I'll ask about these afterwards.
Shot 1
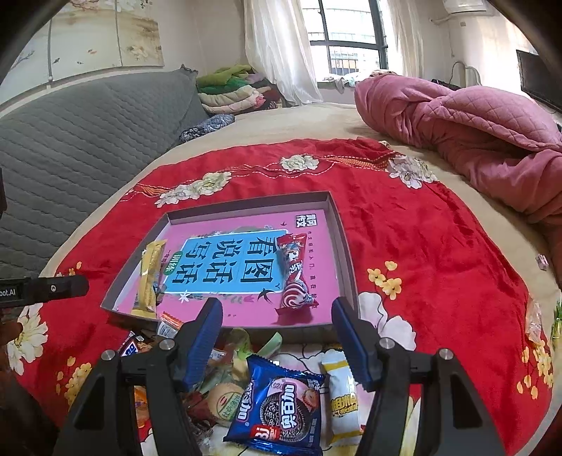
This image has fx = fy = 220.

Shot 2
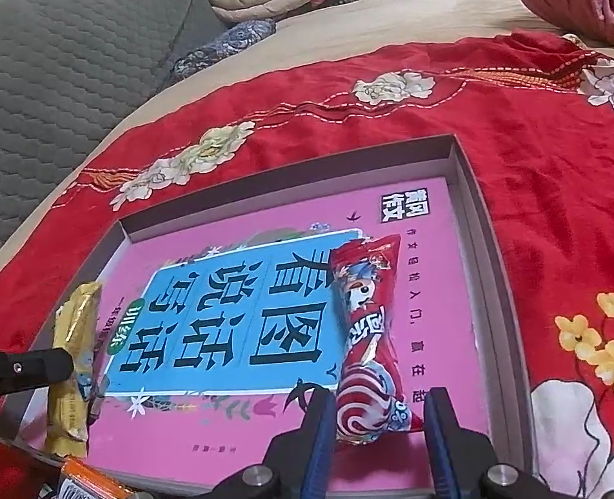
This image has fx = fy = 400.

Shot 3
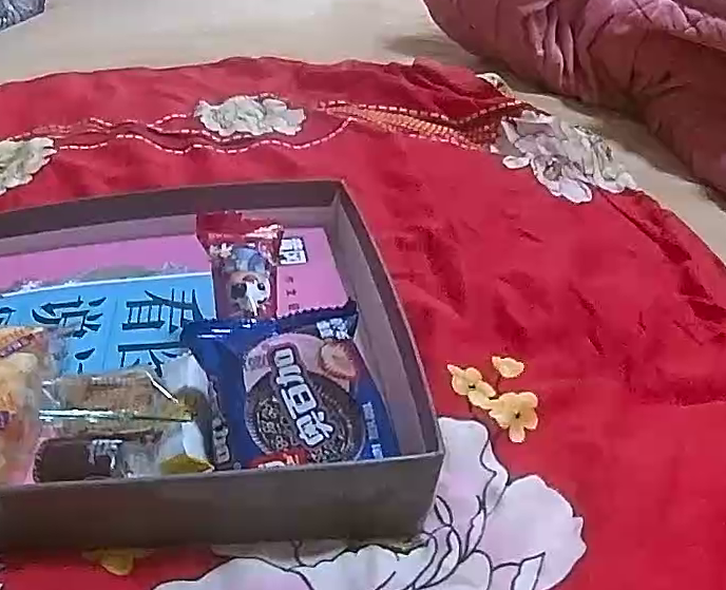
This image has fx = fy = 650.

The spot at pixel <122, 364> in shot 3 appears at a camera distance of 28 cm.
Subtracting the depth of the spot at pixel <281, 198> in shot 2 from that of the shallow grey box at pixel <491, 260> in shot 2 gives -15 cm.
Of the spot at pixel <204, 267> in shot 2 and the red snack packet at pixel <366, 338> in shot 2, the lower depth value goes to the red snack packet at pixel <366, 338> in shot 2.
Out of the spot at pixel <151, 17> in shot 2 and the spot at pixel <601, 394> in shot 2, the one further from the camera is the spot at pixel <151, 17> in shot 2.
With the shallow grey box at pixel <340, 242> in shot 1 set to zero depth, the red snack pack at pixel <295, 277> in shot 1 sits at -4 cm.
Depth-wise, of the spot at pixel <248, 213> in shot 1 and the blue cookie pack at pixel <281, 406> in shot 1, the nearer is the blue cookie pack at pixel <281, 406> in shot 1.
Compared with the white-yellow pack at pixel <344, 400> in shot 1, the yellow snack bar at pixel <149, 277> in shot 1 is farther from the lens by 12 cm.
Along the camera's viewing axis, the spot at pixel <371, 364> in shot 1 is 7 cm out.
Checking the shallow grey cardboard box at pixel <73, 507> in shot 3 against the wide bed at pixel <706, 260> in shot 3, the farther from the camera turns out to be the wide bed.
